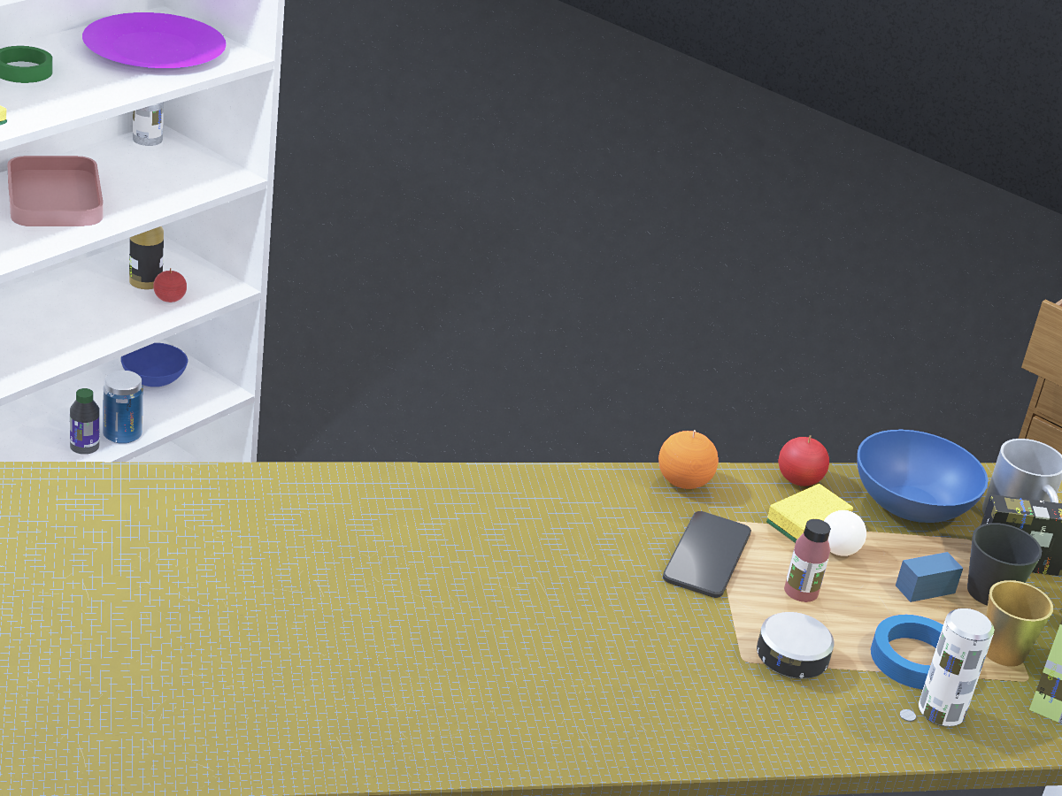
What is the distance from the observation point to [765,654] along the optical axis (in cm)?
213.3

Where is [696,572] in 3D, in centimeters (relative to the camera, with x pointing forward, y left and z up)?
(225.9, -20.0, -21.1)

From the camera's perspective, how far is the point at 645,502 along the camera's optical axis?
2.38 metres

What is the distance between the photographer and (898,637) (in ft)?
7.26

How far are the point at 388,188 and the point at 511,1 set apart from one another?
1.52m

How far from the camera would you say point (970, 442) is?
4.24 meters

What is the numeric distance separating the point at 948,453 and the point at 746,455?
1.59 m

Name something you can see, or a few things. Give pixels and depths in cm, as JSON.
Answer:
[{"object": "bottle", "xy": [809, 562], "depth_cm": 222.0}, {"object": "can", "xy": [956, 667], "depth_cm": 204.3}]

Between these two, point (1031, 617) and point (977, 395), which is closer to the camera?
point (1031, 617)

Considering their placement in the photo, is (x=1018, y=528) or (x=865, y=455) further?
(x=865, y=455)

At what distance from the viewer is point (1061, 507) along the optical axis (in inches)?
92.16

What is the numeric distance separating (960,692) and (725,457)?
2.01m

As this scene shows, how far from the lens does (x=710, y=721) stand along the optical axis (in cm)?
205.0

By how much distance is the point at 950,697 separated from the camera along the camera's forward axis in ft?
6.78

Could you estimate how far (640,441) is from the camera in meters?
4.07

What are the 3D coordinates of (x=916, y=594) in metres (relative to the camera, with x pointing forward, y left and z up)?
(2.275, -0.470, -0.240)

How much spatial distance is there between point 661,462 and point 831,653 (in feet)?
1.26

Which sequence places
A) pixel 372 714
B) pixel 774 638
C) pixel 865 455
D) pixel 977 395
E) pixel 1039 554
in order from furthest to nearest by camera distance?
pixel 977 395 > pixel 865 455 > pixel 1039 554 > pixel 774 638 > pixel 372 714
